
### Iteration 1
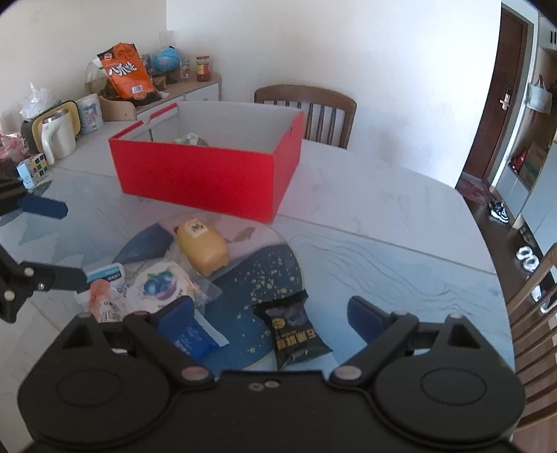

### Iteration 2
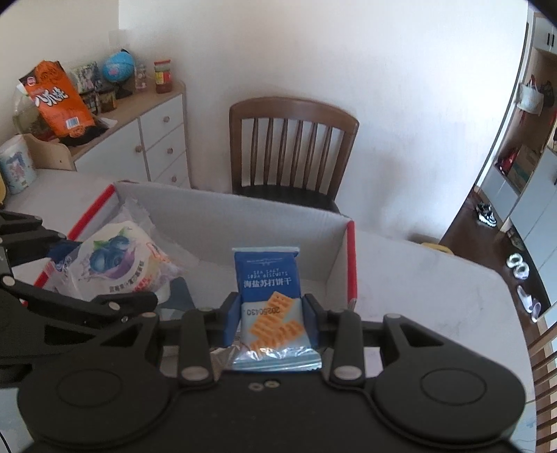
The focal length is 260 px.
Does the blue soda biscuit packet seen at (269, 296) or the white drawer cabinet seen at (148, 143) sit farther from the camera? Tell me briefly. Looks like the white drawer cabinet.
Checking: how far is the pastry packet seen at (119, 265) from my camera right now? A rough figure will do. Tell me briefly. Somewhere near 6in.
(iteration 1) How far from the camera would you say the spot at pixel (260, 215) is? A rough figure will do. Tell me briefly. 14in or so.
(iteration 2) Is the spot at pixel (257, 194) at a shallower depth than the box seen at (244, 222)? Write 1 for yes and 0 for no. 0
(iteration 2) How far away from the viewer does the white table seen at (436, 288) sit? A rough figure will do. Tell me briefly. Around 13in.
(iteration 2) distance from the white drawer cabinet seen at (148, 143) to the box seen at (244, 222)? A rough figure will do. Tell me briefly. 27in
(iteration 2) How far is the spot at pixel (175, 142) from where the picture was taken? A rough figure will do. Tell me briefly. 37in from the camera.
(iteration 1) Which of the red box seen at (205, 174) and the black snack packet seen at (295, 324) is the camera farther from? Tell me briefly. The red box, by depth.
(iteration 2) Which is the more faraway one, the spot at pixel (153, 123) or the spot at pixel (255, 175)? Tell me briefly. The spot at pixel (255, 175) is further.
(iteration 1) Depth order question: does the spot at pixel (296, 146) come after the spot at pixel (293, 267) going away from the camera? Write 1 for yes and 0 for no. 1
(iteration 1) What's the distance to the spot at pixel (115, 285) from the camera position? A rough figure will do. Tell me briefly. It's about 11in away.
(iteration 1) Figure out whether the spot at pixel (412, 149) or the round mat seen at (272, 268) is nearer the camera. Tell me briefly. The closer one is the round mat seen at (272, 268).
